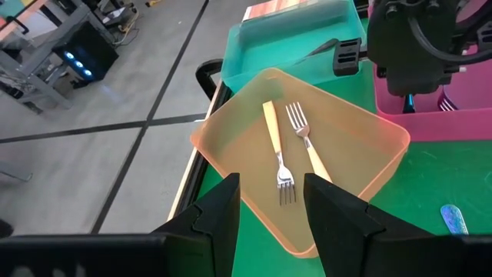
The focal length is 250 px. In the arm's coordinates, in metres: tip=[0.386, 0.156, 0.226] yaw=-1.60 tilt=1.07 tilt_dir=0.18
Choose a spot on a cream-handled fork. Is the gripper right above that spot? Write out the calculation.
Cream-handled fork: at (294, 111)
Where the gripper would land: below the picture
Gap right in the picture ≈ -0.009 m
Gap up in the picture ≈ 0.256 m
Picture right, in the arm's axes = (cos(yaw), sin(yaw)) = (cos(-1.60), sin(-1.60)) = (-0.029, -1.000)
Picture up, in the arm's axes = (-sin(yaw), cos(yaw)) = (1.000, -0.029)
Move = gap right × picture right + gap up × picture up = -0.009 × (-0.029, -1.000) + 0.256 × (1.000, -0.029) = (0.256, 0.002) m
New position = tip + move = (0.386, 0.156) + (0.256, 0.002) = (0.642, 0.158) m
Length of the move = √(0.256² + 0.002²) = 0.256 m
Lined up (within 0.02 m)? 0.256 ≥ 0.02, so no
